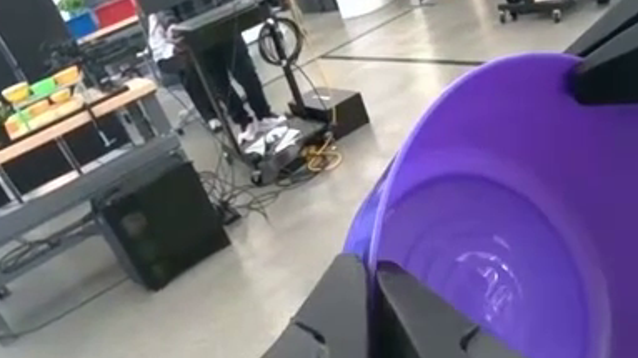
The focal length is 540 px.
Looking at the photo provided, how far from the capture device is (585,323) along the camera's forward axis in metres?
0.16

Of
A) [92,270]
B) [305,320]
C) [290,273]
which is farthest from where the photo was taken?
[92,270]

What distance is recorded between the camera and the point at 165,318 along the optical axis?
234.1cm

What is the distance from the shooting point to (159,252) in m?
2.54

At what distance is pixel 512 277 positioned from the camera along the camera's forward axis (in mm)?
156

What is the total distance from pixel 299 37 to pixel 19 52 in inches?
79.08

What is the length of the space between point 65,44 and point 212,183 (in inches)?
43.04

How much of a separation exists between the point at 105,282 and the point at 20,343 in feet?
1.55

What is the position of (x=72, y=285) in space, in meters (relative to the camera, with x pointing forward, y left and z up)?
(2.903, 1.329, -0.575)

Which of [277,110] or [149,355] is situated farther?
[277,110]

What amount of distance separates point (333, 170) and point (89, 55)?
142.1cm

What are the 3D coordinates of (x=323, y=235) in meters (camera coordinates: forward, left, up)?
(2.503, -0.024, -0.263)

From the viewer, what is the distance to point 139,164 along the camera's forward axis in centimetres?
271.1

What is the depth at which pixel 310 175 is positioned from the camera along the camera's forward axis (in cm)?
311.5

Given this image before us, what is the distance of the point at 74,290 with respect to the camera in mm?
2839

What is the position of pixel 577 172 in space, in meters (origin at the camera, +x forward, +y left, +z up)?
(0.157, -0.076, 0.002)

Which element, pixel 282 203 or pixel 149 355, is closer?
pixel 149 355

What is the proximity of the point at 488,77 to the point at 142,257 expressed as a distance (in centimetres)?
253.7

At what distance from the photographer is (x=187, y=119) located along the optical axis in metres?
3.83

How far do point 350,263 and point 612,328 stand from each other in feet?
0.34

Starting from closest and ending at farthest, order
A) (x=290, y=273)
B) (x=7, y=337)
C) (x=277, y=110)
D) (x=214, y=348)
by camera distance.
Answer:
(x=214, y=348), (x=290, y=273), (x=7, y=337), (x=277, y=110)

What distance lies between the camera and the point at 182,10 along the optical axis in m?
3.10

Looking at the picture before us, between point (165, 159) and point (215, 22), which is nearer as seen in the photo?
point (165, 159)
